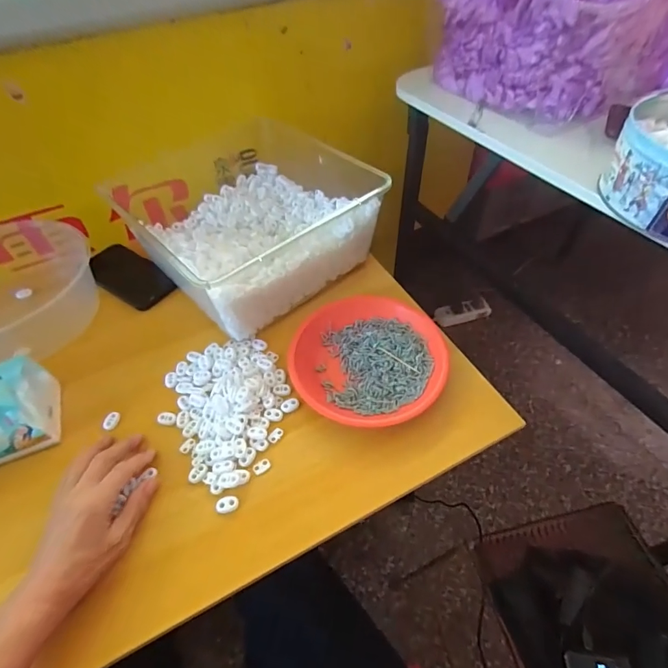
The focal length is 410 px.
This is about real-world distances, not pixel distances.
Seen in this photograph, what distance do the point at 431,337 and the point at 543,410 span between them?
682 mm

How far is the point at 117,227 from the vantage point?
0.682 metres

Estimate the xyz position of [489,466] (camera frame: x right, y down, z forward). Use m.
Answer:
(0.367, 0.313, 0.957)

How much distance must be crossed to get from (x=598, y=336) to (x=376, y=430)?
3.664 feet

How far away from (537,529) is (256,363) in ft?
1.488

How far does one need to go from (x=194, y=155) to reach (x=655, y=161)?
0.690 m

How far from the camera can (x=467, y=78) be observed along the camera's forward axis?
1.956ft

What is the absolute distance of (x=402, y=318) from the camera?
0.553 meters

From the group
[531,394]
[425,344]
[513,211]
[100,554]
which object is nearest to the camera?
[100,554]

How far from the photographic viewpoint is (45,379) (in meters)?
0.490

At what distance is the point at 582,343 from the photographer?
0.592 meters

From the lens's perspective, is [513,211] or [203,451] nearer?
[203,451]

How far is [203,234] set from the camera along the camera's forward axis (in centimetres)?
60.7

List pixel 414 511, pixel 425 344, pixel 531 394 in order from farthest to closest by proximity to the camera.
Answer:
pixel 531 394, pixel 414 511, pixel 425 344

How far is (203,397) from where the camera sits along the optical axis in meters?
0.489

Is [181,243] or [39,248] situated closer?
[181,243]

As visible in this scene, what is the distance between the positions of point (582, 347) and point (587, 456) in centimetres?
50.6

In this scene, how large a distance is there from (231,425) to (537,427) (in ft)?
2.782

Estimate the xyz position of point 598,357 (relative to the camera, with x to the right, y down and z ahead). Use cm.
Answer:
(37.9, 3.4, 58.1)

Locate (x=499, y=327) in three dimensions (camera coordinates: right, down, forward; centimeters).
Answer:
(49.3, -1.8, 120.7)

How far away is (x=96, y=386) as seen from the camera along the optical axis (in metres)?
0.515

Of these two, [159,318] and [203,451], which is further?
[159,318]

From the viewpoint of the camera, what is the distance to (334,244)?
55.0 centimetres
